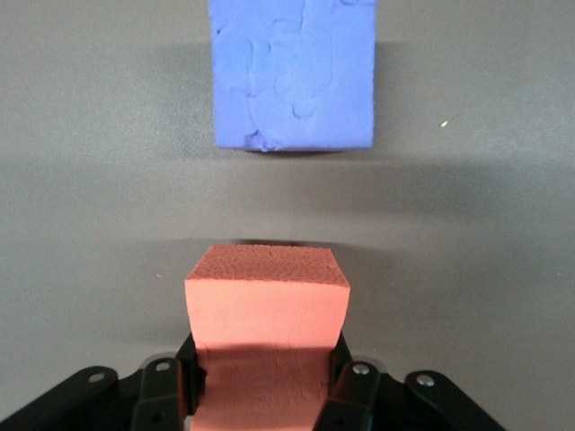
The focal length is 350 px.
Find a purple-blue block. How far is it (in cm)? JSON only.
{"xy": [294, 58], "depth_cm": 12.8}
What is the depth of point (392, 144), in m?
0.19
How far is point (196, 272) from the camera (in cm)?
12.8
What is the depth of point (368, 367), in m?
0.12
